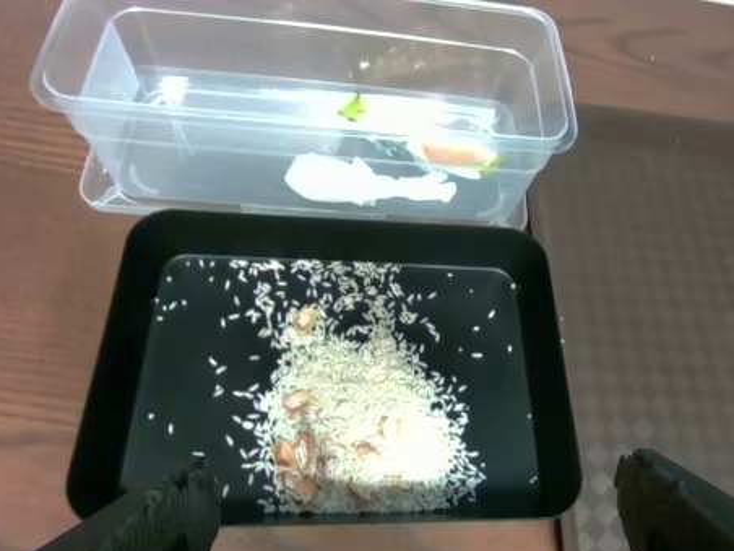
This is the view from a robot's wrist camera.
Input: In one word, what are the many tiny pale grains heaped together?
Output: Rice
Input: Is the black tray at pixel (109, 408) at a distance of less than 0.51 meters from the tips of the gripper fingers?
Output: yep
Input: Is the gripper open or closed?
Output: The gripper is open.
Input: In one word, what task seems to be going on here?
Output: Sorting
